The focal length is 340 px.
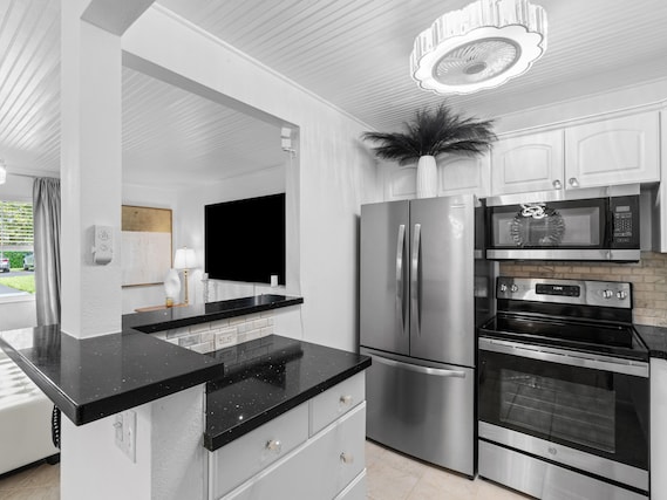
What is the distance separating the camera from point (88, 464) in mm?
1094

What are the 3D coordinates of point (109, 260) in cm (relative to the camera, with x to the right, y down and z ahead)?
(-74, 4, 113)

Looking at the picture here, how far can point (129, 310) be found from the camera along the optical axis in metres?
5.14

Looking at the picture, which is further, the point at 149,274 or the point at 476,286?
the point at 149,274

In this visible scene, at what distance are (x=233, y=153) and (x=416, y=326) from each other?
2633 mm

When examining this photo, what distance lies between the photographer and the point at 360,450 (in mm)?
1499

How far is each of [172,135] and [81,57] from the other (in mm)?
2128

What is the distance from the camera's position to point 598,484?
1752 millimetres

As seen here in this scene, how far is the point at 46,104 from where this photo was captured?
247cm

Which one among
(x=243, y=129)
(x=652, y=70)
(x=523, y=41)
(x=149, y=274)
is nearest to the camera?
(x=523, y=41)

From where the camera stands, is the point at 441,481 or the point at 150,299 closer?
the point at 441,481

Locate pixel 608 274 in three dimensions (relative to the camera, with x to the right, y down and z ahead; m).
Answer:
(1.79, 0.16, 2.19)

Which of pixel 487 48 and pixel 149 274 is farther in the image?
pixel 149 274

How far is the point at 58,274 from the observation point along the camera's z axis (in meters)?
4.54

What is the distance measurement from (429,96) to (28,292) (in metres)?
5.48

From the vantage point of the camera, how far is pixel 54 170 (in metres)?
4.51

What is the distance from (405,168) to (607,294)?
1651 mm

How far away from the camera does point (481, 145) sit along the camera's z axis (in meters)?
2.39

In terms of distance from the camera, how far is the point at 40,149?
3.58m

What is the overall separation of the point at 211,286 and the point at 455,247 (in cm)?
382

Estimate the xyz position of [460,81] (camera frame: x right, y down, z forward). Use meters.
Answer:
(0.60, -0.80, 1.61)

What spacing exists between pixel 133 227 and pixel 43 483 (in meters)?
3.64

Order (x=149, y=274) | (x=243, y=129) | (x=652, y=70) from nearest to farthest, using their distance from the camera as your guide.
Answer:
(x=652, y=70) → (x=243, y=129) → (x=149, y=274)
